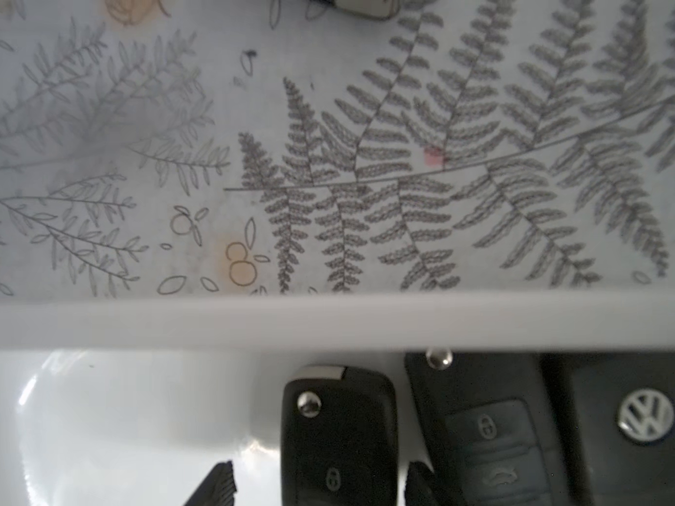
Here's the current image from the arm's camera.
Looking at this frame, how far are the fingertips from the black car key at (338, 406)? 2.3 centimetres.
